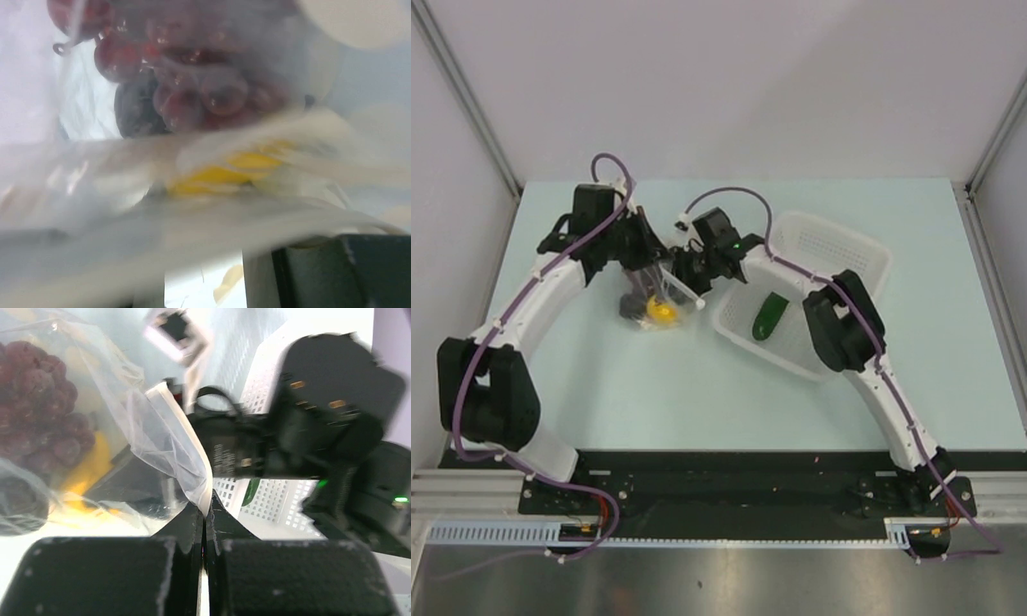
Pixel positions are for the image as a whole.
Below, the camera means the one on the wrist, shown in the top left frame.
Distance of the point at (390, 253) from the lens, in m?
Approximately 0.031m

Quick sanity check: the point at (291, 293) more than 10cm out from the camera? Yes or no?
No

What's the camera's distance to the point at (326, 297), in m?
Approximately 0.047m

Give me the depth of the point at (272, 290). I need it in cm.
Approximately 7.5cm

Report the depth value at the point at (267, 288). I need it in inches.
Approximately 3.1in

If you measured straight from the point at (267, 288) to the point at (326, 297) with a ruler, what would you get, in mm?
Approximately 36mm

